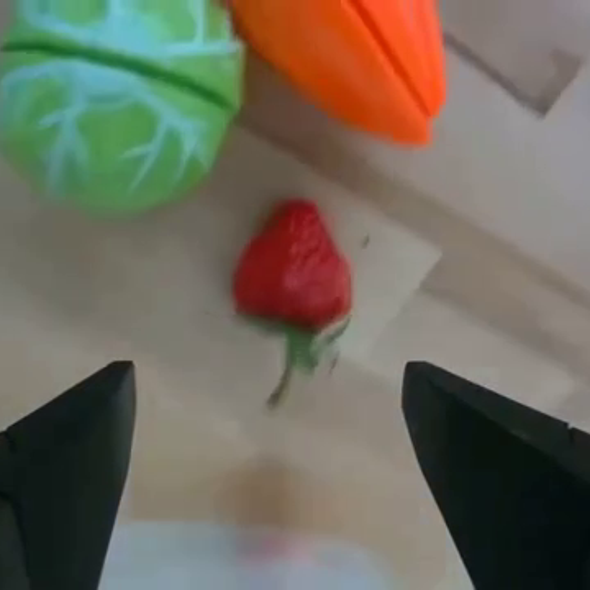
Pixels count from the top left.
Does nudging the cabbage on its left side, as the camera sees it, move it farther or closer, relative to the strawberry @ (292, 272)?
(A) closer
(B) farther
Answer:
A
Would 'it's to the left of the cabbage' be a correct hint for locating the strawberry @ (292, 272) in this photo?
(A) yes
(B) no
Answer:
B
